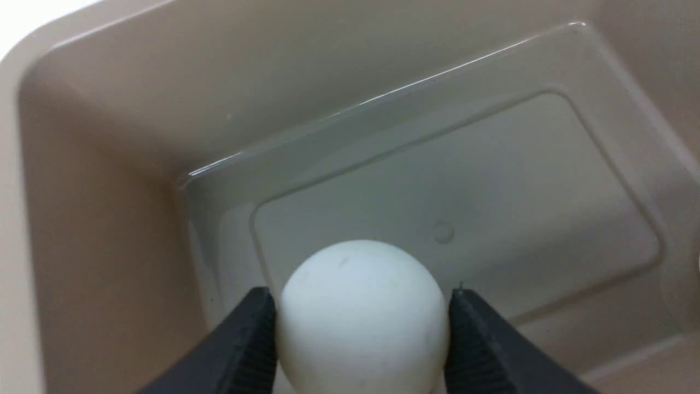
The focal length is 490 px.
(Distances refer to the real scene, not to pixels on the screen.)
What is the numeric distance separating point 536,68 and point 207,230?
19.1 cm

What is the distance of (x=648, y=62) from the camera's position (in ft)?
0.786

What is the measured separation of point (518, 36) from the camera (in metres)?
0.262

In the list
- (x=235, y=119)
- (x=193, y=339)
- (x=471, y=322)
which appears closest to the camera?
(x=471, y=322)

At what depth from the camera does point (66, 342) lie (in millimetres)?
155

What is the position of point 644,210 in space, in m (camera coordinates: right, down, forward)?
(0.134, 0.003, 0.228)

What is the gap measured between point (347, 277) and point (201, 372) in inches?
1.43

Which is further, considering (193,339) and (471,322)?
(193,339)

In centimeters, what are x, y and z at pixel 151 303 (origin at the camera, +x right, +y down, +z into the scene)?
(-8.1, 4.1, 20.1)

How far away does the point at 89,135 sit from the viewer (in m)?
0.208

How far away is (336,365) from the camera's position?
9.7 centimetres

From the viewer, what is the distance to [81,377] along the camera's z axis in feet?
0.504

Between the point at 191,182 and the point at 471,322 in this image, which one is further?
the point at 191,182

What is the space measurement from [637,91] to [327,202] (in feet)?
0.543

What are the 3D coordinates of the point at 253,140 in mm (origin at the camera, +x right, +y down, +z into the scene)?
(-51, -33, 256)

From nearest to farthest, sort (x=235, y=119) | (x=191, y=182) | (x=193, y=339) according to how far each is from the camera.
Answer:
(x=193, y=339) → (x=235, y=119) → (x=191, y=182)

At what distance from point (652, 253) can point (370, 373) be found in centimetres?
18.1

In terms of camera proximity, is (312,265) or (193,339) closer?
(312,265)

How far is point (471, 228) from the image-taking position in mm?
235

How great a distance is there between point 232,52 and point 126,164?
0.072 m

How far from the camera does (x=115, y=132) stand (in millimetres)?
215

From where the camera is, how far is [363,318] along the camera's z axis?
9.9cm

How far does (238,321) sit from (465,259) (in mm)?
152
